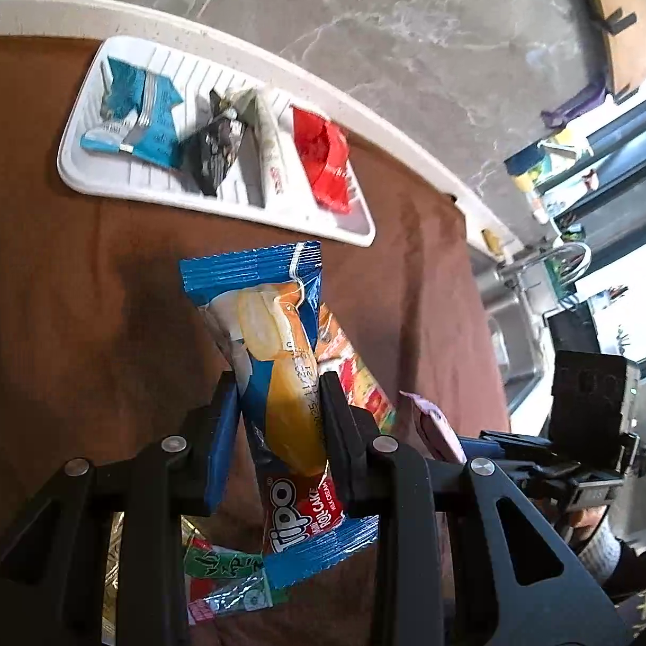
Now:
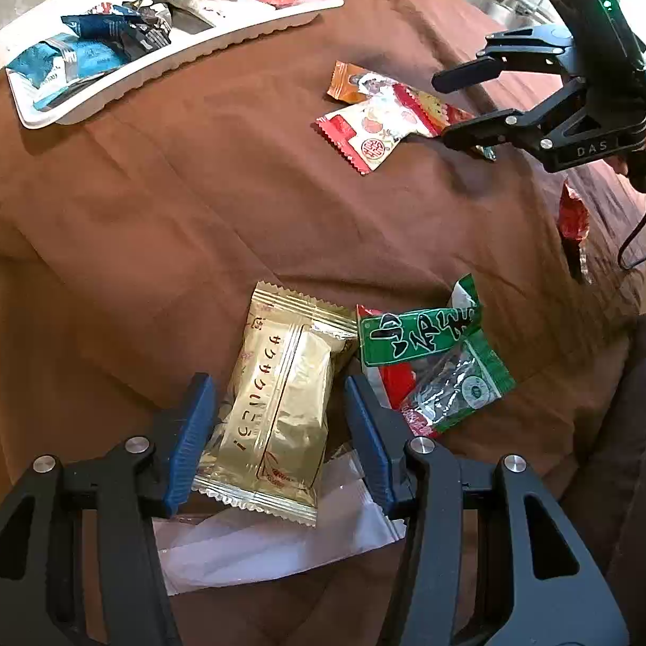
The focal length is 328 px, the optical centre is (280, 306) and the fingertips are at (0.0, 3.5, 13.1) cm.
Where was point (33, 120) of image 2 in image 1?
[65, 167]
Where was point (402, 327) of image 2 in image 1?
[218, 561]
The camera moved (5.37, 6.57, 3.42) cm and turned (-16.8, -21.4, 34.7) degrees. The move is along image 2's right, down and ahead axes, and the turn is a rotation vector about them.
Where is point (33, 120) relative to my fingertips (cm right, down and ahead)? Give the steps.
Match in image 1: (65, 167)
Lens distortion: too large to triangulate
Depth by eye ≈ 15.2 cm
Right of the camera ≈ -17.4 cm
Down from the camera ≈ -13.1 cm
From the fingertips = (right, down, depth) - fingertips = (-17.4, -13.1, 15.2) - (0.0, 3.5, 13.1) = (-17.4, -16.6, 2.1) cm
Would closing now pinch that exact spot? no
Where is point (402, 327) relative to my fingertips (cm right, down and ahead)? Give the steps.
Match in image 1: (218, 561)
Lens distortion: too large to triangulate
Depth by eye ≈ 12.7 cm
Right of the camera ≈ 5.0 cm
Down from the camera ≈ 0.9 cm
From the fingertips = (right, down, depth) - fingertips = (5.0, 0.9, 12.7) - (0.0, 3.5, 13.1) = (5.0, -2.6, -0.4) cm
Would closing now pinch that exact spot? no
